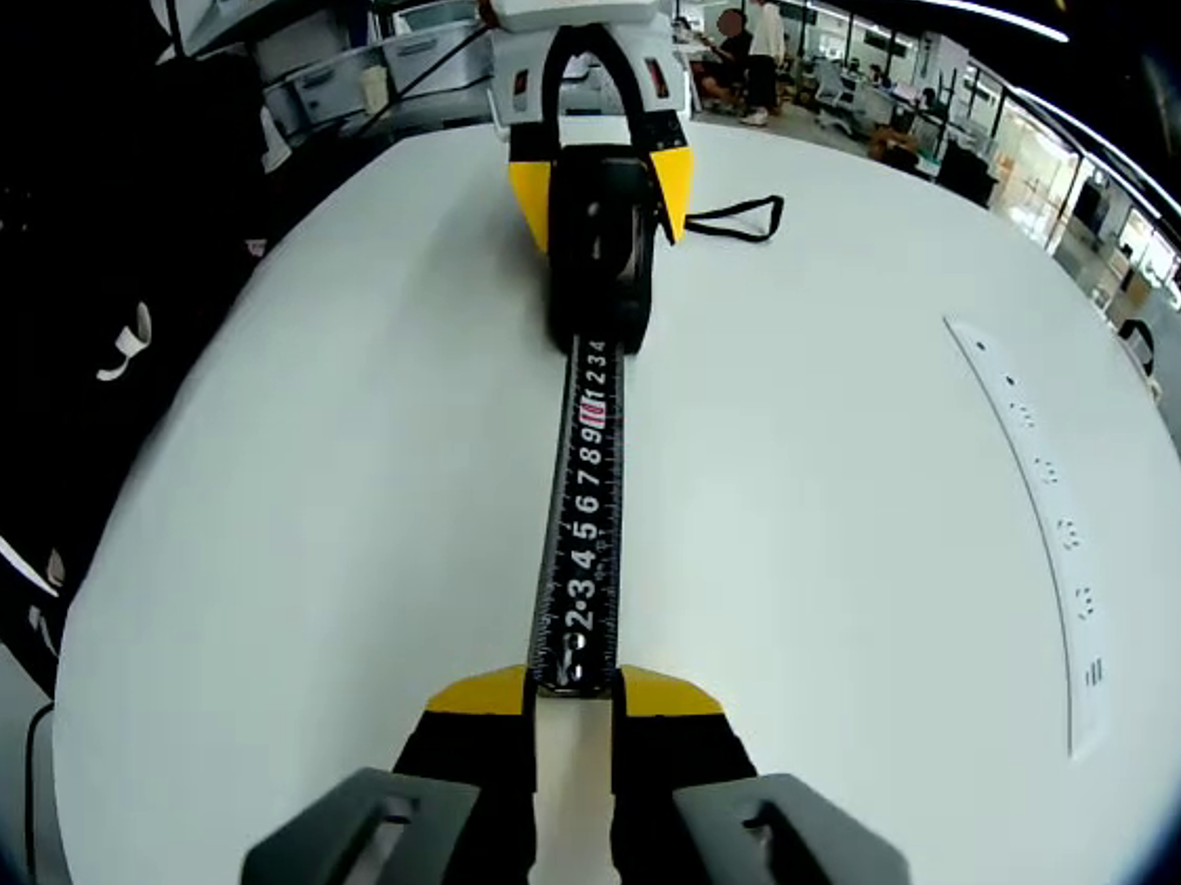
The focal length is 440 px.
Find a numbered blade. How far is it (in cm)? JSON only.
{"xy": [574, 646], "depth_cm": 12.0}
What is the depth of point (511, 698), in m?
0.09
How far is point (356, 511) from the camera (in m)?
0.16
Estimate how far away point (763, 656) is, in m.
0.12
